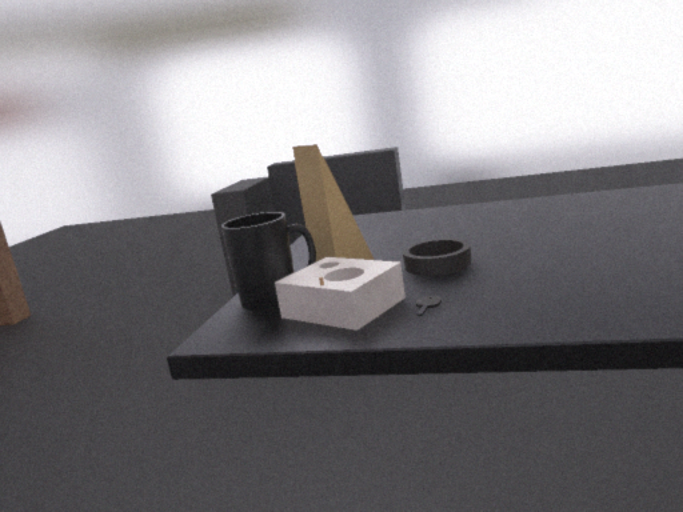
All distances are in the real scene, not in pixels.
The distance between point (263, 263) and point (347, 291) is 14.5 cm.
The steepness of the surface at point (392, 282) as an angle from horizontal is 90 deg.
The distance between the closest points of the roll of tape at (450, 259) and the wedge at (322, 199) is 6.3 cm.
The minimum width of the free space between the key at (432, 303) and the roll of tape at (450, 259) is 8.3 cm.
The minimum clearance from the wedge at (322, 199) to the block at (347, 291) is 4.3 cm.
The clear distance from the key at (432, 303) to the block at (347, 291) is 2.3 cm.
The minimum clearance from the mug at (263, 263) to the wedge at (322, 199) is 4.5 cm.
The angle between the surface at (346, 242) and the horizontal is 90 deg.
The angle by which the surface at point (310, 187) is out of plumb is 0 deg.
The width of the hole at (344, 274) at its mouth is 4.8 cm.
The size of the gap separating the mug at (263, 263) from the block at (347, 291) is 1.0 cm.
